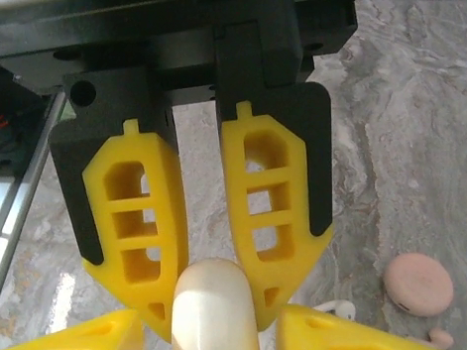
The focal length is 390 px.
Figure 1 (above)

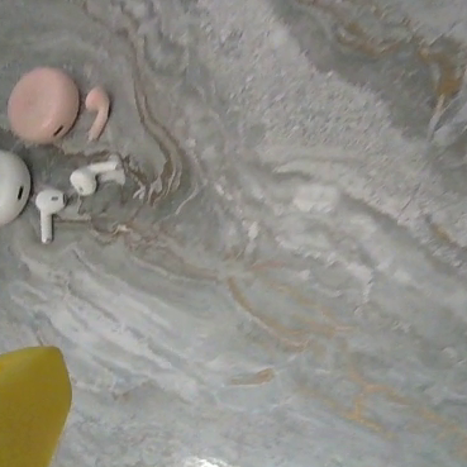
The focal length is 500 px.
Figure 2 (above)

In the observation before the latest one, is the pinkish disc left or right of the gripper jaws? Right.
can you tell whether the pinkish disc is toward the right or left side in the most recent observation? Left.
